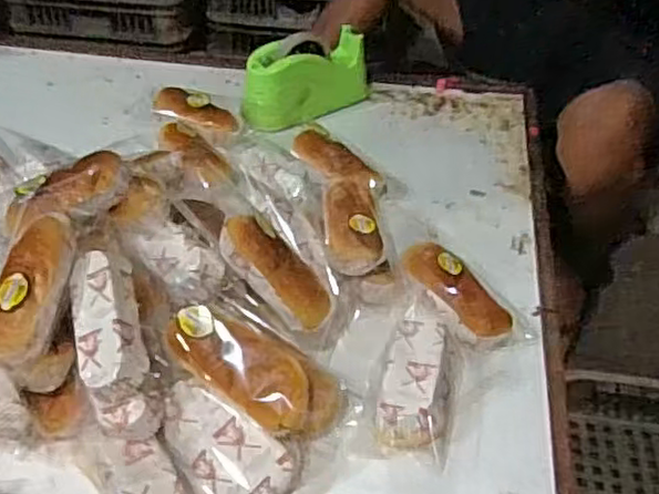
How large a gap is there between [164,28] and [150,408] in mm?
1002

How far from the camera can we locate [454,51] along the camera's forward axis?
4.171 ft

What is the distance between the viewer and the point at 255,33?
149.8 centimetres

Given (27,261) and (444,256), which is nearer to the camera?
(27,261)

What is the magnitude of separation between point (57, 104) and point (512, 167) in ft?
2.236

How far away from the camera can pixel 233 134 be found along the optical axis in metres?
0.983

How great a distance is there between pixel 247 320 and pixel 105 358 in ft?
0.454

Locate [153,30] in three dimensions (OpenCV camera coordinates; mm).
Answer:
(-364, -443, 1432)

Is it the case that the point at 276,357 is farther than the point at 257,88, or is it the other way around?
the point at 257,88

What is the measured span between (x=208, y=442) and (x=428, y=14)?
2.898 feet

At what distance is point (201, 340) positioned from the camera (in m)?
0.646

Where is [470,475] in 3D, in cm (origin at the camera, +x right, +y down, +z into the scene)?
(12.4, 20.9, 67.3)

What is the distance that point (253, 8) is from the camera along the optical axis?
4.820 feet

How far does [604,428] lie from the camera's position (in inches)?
40.07

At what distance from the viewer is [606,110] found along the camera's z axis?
2.901 feet

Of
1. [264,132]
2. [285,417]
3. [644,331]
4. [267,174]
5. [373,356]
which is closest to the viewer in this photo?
[285,417]

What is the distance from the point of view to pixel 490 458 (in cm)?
69.0

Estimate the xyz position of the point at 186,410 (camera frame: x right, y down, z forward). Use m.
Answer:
(-0.133, 0.150, 0.644)

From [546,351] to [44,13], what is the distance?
1.194m

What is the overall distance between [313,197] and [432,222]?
0.155 meters

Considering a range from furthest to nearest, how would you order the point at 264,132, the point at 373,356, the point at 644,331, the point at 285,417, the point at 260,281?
the point at 644,331
the point at 264,132
the point at 373,356
the point at 260,281
the point at 285,417

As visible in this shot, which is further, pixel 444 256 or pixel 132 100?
pixel 132 100

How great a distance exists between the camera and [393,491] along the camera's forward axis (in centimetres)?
65.9
